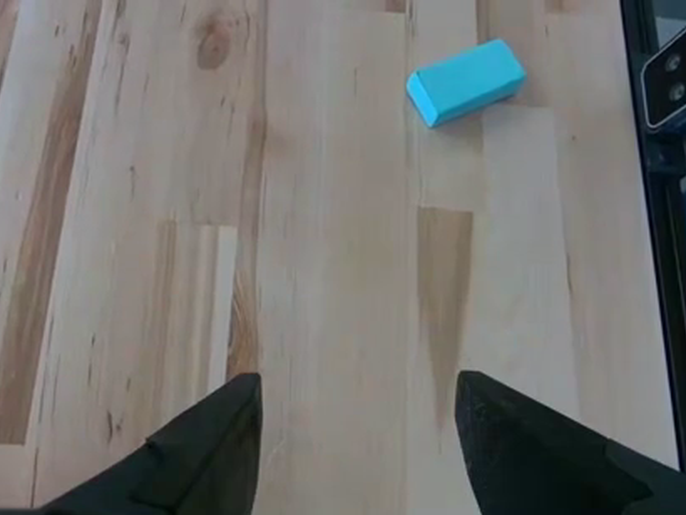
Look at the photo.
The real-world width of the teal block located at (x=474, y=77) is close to 1.2 inches.
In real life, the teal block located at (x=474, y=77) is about 2.6 inches long.
